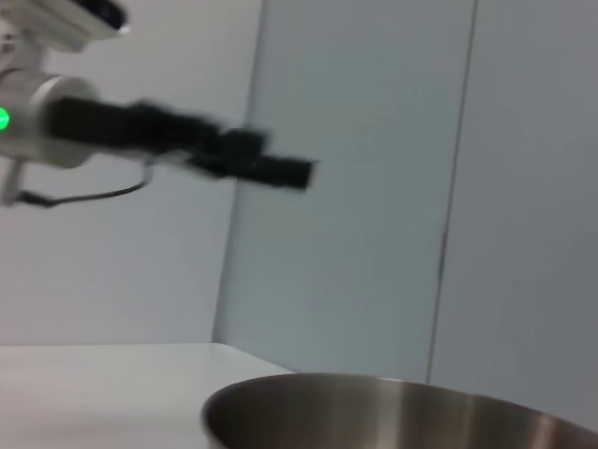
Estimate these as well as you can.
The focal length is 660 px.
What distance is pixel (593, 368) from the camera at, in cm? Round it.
about 54 cm
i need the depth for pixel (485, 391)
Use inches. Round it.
about 24 in
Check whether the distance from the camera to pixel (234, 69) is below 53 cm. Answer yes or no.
no
